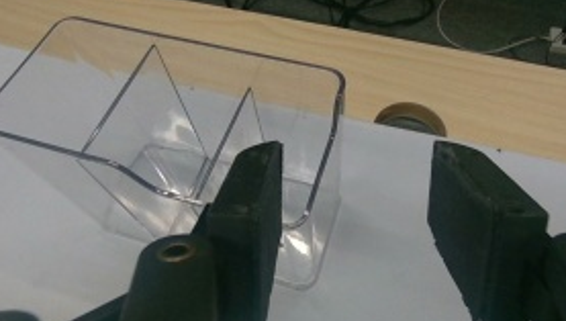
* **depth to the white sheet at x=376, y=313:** 22.3 cm.
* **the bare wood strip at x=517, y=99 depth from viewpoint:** 30.0 cm.
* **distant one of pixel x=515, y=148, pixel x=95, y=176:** Pixel x=515, y=148.
